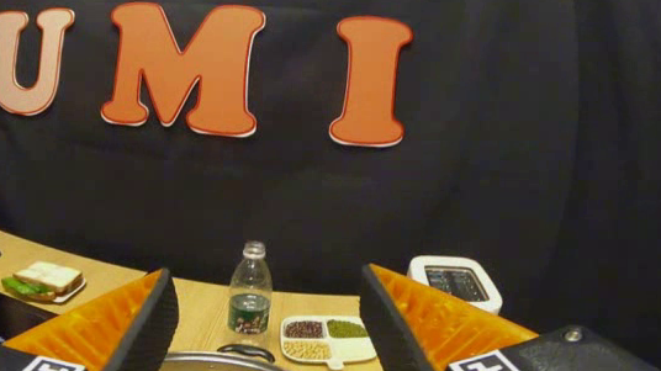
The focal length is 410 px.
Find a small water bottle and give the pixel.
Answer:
(248, 290)

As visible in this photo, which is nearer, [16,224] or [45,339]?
[45,339]

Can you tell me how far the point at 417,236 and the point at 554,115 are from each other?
0.357 meters

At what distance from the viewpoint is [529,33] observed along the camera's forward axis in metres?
0.604

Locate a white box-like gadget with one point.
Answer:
(456, 281)

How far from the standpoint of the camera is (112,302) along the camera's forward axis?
0.356 feet

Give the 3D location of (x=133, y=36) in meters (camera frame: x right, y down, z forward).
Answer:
(-0.336, -0.281, 0.566)

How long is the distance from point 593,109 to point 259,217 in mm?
659

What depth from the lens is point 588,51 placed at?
59.6 centimetres

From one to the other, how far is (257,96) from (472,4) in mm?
418

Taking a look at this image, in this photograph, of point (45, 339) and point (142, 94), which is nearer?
point (45, 339)

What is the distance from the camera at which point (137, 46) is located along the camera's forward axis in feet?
1.872

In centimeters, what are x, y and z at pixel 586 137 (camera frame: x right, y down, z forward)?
(49.4, -6.9, 63.7)

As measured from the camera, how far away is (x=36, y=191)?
2.215 feet

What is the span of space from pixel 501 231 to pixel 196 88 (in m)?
0.635

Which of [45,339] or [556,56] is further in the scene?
[556,56]

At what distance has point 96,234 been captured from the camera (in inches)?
27.87

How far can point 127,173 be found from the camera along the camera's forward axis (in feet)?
2.182

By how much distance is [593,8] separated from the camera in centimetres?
56.3

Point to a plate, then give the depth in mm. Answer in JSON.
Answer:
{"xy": [69, 295], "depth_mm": 566}
